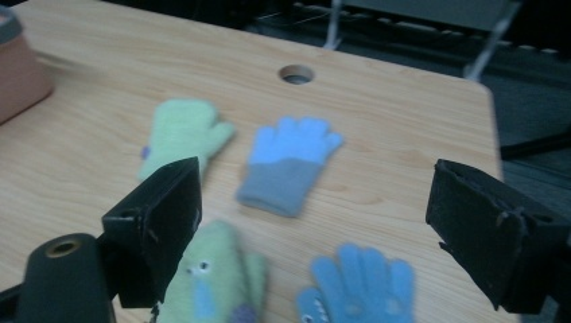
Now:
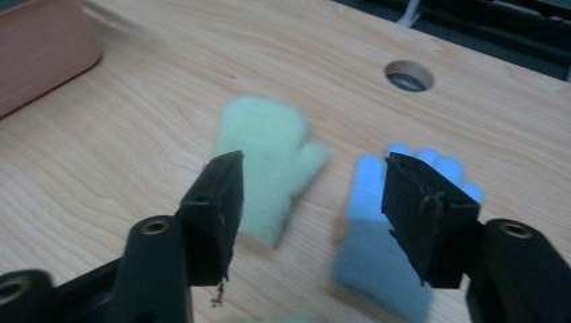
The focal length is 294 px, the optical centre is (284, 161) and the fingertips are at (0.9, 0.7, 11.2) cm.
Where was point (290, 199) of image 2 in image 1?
[207, 158]
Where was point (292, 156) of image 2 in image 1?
[207, 132]
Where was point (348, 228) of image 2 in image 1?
[249, 169]
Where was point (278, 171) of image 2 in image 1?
[196, 142]
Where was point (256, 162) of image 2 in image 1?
[180, 138]
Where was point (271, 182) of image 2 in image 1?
[191, 148]
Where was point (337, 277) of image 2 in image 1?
[239, 196]
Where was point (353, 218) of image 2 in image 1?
[252, 164]
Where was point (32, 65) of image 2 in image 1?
out of view
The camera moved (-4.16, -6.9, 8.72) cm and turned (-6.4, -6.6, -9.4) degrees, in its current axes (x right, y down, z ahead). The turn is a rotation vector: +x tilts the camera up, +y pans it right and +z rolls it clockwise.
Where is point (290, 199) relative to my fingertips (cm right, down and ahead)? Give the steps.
Same point in image 1: (207, 158)
Lens distortion: small
Without the rotation = (207, 158) rotated by (6.4, 6.6, 9.4) degrees = (246, 116)
Disparity in y = 116 - 199 = -83 px
Pixels from centre = 116 - 161 = -45 px
Depth = (focal length * move down - pixels from centre * move ahead) / disparity = (294 * (-6.9) - (-45) * 8.72) / (-83) = (-2028.6 - (-392.4)) / (-83) = -1636.2 / (-83) = 19.7 cm
Right of the camera = (x - centre x) * depth / focal length = (290 - 284) * 19.7 / 294 = 0.4 cm
Down from the camera = (y - centre y) * depth / focal length = (199 - 161) * 19.7 / 294 = 2.5 cm
Offset = (right, down, depth) - fingertips = (0.4, 2.5, 19.7) - (0.9, 0.7, 11.2) = (-0.5, 1.8, 8.5) cm
Would closing now pinch that exact spot? no
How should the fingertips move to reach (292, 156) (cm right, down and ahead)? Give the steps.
Same point in image 1: (207, 132)
Lens distortion: small
Without the rotation = (207, 132) rotated by (6.4, 6.6, 9.4) degrees = (249, 90)
Disparity in y = 90 - 156 = -66 px
Pixels from centre = 90 - 161 = -71 px
Depth = (focal length * move down - pixels from centre * move ahead) / disparity = (294 * (-6.9) - (-71) * 8.72) / (-66) = (-2028.6 - (-619.12)) / (-66) = -1409.48 / (-66) = 21.4 cm
Right of the camera = (x - centre x) * depth / focal length = (292 - 284) * 21.4 / 294 = 0.6 cm
Down from the camera = (y - centre y) * depth / focal length = (156 - 161) * 21.4 / 294 = -0.4 cm
Offset = (right, down, depth) - fingertips = (0.6, -0.4, 21.4) - (0.9, 0.7, 11.2) = (-0.3, -1.1, 10.2) cm
Would closing now pinch that exact spot? no
